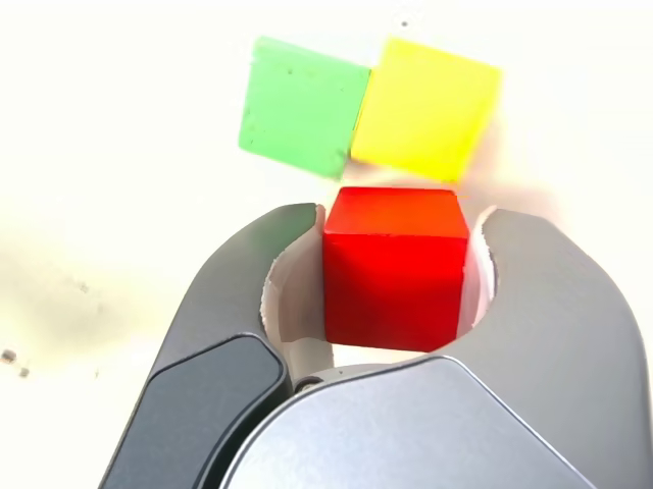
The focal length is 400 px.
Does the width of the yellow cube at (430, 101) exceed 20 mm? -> yes
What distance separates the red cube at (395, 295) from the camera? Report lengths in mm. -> Depth: 107 mm.
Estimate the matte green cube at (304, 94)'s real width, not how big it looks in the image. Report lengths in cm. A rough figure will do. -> The matte green cube at (304, 94): about 4 cm.
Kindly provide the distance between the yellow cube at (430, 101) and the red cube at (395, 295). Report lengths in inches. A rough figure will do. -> 3 in
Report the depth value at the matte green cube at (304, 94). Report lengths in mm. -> Roughly 137 mm from the viewpoint.
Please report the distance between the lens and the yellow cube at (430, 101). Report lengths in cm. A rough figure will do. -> That's 13 cm.
